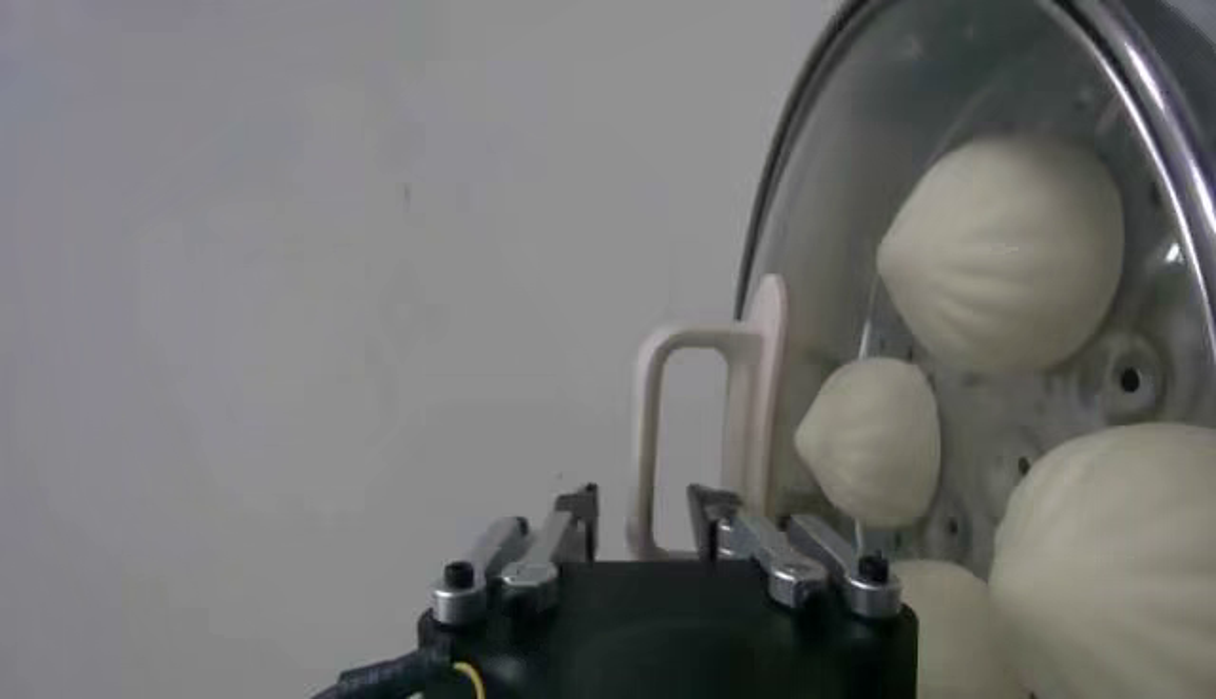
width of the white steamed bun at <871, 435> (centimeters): 6.0
